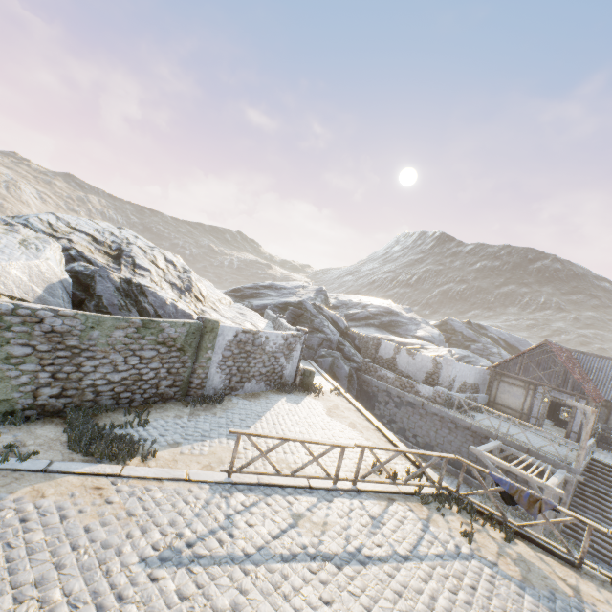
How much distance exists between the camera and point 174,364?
433 inches

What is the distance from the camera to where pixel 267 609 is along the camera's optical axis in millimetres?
4773

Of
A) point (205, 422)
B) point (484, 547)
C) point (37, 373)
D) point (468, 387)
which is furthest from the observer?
point (468, 387)

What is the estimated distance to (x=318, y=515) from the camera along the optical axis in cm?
714

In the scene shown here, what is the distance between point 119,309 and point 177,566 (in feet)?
30.4

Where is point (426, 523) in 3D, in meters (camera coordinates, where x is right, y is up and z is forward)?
(3.07, -5.57, 7.83)

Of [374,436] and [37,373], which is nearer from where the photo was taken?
[37,373]

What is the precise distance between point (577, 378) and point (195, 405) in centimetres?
2239

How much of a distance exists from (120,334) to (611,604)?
45.4ft

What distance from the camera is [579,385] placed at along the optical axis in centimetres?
1944

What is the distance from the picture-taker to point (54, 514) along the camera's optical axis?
18.0 feet

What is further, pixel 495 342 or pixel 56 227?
pixel 495 342

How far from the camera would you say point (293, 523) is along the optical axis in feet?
22.0

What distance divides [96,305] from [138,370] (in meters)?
3.45

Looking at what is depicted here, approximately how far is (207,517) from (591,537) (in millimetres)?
18303

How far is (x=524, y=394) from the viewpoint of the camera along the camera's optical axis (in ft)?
71.0

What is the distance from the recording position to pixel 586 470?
16750 mm

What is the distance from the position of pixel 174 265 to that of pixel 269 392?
456 inches

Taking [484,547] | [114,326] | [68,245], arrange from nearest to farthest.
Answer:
[484,547] → [114,326] → [68,245]

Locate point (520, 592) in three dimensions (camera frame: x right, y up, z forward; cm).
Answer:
(445, -594, 635)

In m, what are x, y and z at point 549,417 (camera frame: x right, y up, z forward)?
(19.73, -9.03, 24.81)

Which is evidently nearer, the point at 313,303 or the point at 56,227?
the point at 56,227

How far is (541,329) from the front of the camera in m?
79.0
